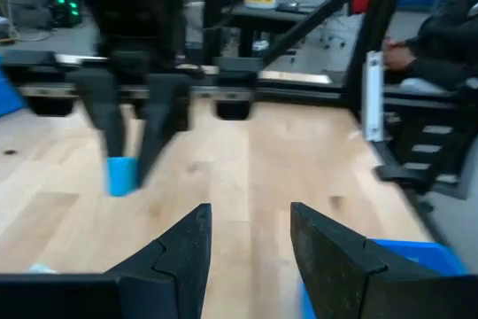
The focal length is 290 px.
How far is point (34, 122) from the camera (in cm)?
42.2
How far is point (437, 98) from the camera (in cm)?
53.3
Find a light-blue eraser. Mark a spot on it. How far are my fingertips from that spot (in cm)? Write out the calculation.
Where the fingertips would meet: at (249, 212), depth ≈ 11.0 cm
Light-blue eraser: at (120, 165), depth ≈ 16.0 cm
Forward = object depth - fingertip depth = 16.0 - 11.0 = 5.0 cm
Right of the fingertips ≈ -6.7 cm
Down from the fingertips ≈ -1.7 cm
Straight-line distance = sqrt(forward^2 + right^2 + down^2) = sqrt(5.0^2 + (-6.7)^2 + (-1.7)^2) = 8.5 cm
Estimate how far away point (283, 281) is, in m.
0.241
